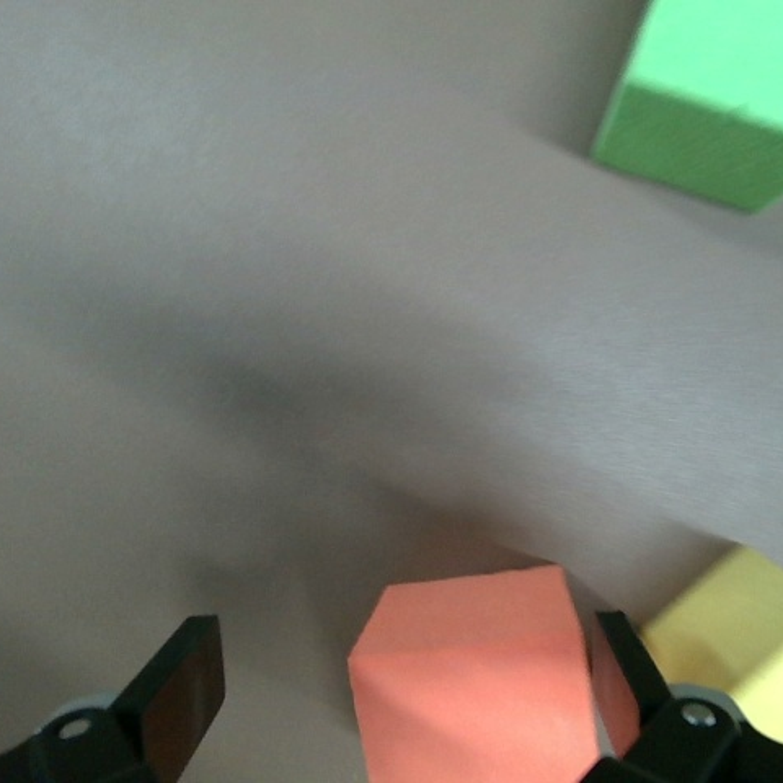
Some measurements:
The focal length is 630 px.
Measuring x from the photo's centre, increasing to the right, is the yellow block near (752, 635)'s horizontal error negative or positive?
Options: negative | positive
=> positive
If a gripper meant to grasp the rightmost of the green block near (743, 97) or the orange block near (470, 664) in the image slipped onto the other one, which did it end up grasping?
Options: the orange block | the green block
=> the orange block
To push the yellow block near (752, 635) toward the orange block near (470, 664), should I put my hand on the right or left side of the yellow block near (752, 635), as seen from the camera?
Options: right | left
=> right
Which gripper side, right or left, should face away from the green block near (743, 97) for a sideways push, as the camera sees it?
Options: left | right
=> left
